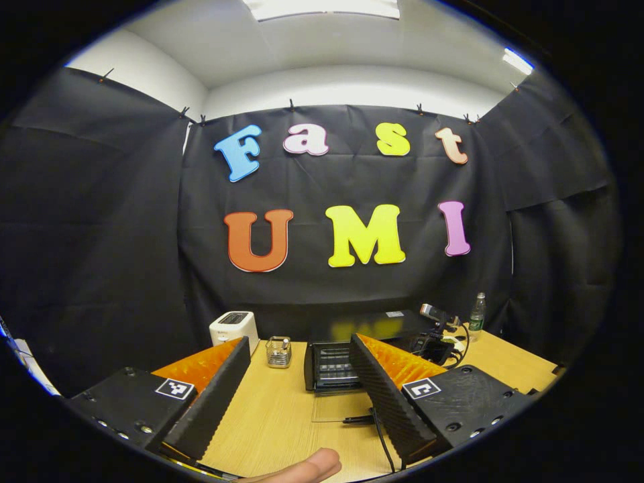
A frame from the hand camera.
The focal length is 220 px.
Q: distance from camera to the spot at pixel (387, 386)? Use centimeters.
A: 7.5 centimeters
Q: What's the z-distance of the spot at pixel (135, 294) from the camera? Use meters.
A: 0.552 meters
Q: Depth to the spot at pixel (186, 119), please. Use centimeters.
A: 85.3 centimeters
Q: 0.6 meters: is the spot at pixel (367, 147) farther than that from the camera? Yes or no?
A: Yes
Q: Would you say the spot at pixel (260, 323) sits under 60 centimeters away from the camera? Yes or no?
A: No
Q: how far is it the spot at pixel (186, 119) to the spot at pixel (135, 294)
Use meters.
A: 1.079 meters
